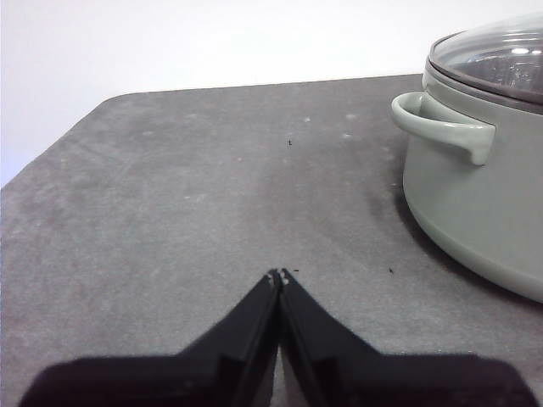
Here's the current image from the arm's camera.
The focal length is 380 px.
Operator: Please tell me whether the spot at pixel 11,96 or the spot at pixel 423,320 is farther from the camera.
Robot: The spot at pixel 11,96
Operator: Camera-to-steamer seen at 479,178 range?
Robot: About 0.237 m
Operator: If I'm looking through this camera, how far away is the spot at pixel 448,226?
Robot: About 0.273 m
Operator: How far is the steamer seen at 479,178 located from the spot at pixel 423,320?
Robot: About 0.100 m
Operator: I'm trying to tell which is farther from the camera, the spot at pixel 76,310 or the spot at pixel 323,93.
Robot: The spot at pixel 323,93
Operator: need distance the spot at pixel 11,96 to the spot at pixel 323,93
Robot: About 0.620 m
Operator: The spot at pixel 494,201 — depth?
Robot: About 0.235 m
Operator: What is the distance between the camera and the spot at pixel 81,354?
Robot: About 0.257 m
